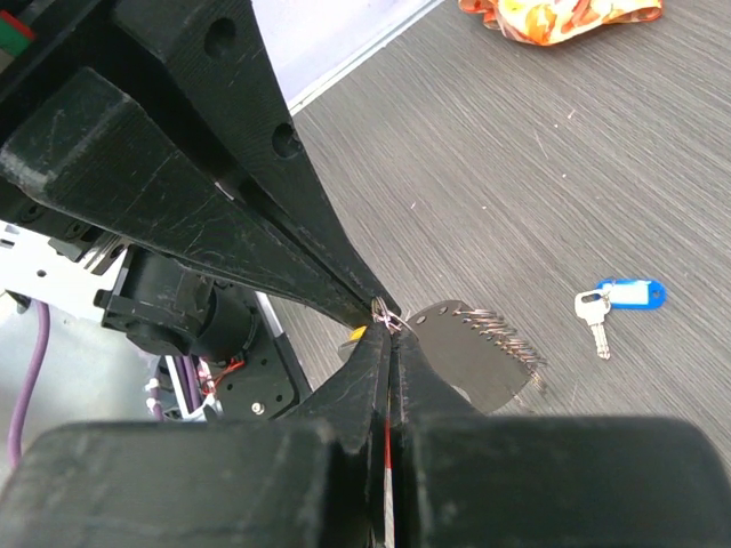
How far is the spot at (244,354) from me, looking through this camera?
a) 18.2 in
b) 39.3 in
a
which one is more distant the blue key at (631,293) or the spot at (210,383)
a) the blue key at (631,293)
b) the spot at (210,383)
b
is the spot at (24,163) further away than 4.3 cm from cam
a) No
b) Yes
b
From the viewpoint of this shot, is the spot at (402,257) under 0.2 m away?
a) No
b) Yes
a
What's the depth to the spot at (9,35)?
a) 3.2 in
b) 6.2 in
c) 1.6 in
a
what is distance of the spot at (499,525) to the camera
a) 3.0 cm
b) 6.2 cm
a
